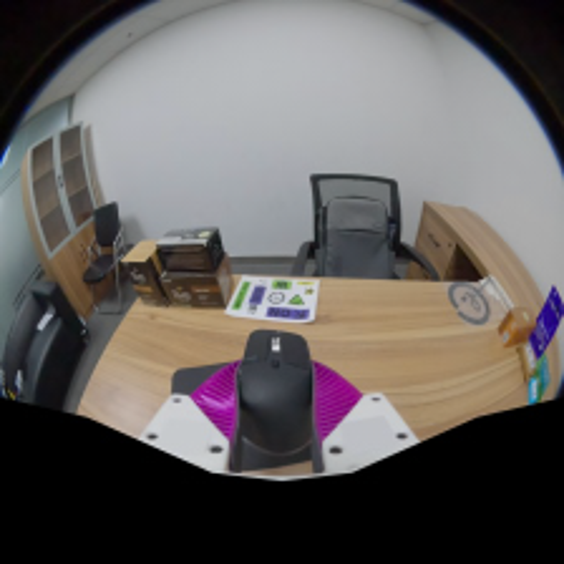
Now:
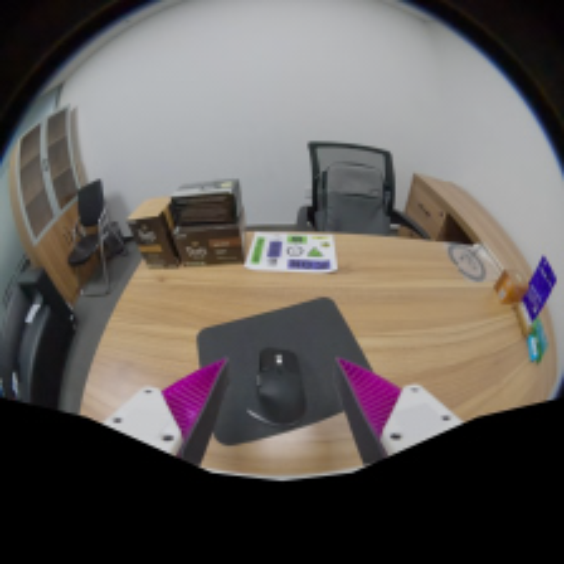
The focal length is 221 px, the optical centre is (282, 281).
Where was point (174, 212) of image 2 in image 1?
[162, 257]
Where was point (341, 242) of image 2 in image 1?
[326, 288]
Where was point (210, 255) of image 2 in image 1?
[193, 299]
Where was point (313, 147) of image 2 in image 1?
[315, 179]
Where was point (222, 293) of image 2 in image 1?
[201, 337]
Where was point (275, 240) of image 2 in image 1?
[260, 285]
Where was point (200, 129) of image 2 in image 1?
[211, 159]
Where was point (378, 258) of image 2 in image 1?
[364, 305]
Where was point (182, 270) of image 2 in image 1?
[171, 310]
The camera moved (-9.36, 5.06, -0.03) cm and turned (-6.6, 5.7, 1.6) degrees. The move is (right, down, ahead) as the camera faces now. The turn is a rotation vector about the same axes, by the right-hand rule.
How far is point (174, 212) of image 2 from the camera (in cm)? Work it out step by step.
Match in image 1: (162, 257)
Lens distortion: too large to triangulate
Depth ≈ 40.1 cm
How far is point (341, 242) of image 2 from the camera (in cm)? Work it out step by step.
Match in image 1: (326, 288)
Lens distortion: small
Corrected for the turn = (326, 288) rotated by (6.6, -5.7, -1.6) degrees = (303, 262)
Shift in x = 303 - 341 = -38 px
Pixels from centre = 303 - 282 = 21 px
Depth = (focal length · move right - pixels from centre · move ahead) / shift = (221 · (-9.36) - 21 · (-0.03)) / (-38) = (-2068.56 - (-0.63)) / (-38) = -2067.93 / (-38) = 54.4 cm
